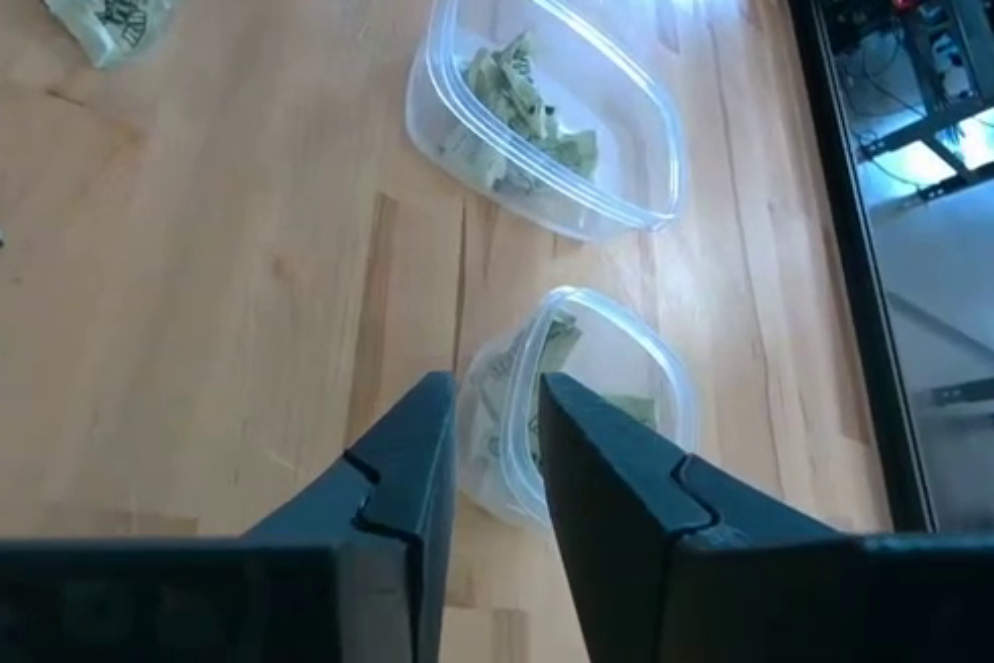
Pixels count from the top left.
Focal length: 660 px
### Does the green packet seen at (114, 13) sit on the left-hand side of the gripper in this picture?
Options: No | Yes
Yes

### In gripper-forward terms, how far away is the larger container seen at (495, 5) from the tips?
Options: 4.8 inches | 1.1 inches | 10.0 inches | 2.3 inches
10.0 inches

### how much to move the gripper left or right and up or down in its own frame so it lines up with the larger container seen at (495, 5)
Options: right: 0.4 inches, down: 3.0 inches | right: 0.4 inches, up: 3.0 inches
right: 0.4 inches, up: 3.0 inches

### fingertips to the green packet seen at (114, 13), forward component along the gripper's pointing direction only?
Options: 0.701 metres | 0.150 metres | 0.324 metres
0.150 metres

